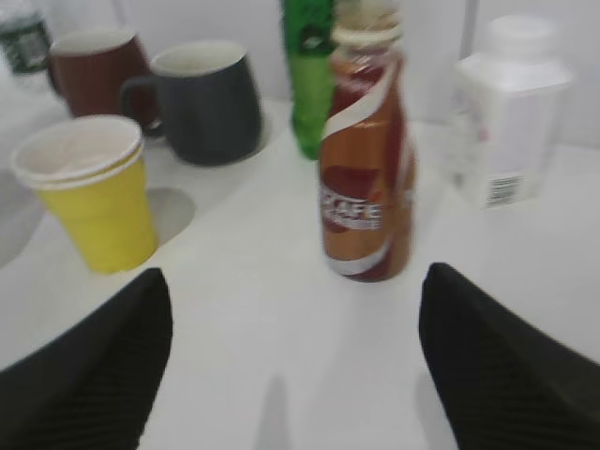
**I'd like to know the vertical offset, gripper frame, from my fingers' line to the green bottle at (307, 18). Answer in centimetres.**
6.2 centimetres up.

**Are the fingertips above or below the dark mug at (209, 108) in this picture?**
The fingertips appear below the dark mug at (209, 108) in the picture.

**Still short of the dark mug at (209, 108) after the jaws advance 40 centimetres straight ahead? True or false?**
False

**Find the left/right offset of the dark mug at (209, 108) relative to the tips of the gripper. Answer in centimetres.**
For the dark mug at (209, 108): 6.0 centimetres to the left.

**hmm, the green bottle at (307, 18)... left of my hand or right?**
Going by the photo, right.

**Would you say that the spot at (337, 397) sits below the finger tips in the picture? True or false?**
True.

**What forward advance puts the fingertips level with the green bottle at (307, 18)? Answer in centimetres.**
Around 21.5 centimetres to go.

